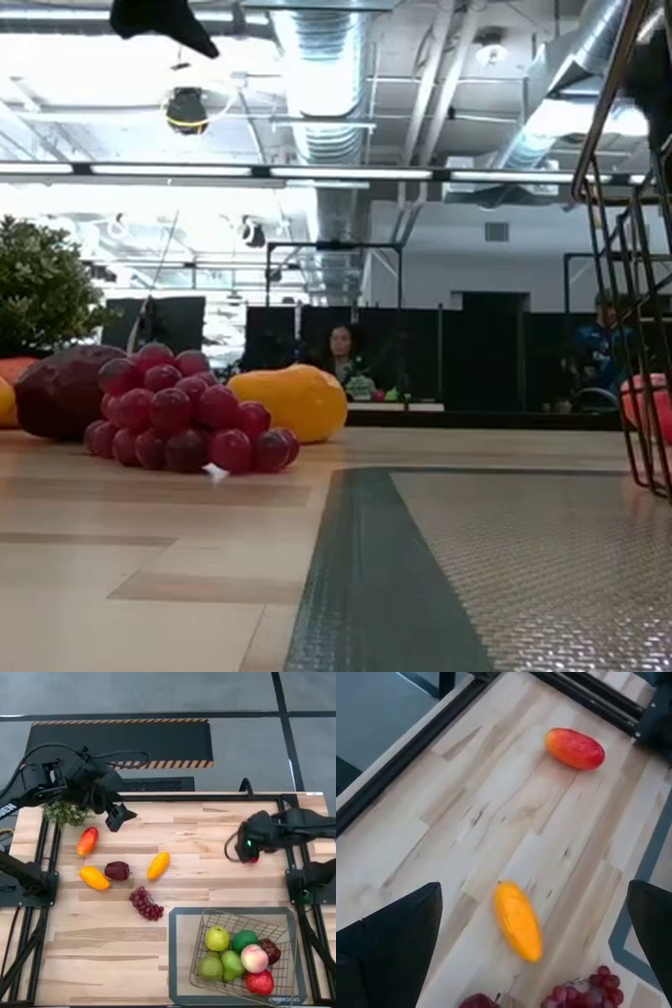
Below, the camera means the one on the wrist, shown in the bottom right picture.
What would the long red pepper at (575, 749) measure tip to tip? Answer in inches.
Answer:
4.5 inches
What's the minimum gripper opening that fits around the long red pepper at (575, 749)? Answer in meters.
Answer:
0.064 meters
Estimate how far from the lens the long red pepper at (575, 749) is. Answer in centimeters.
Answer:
53.8 centimeters
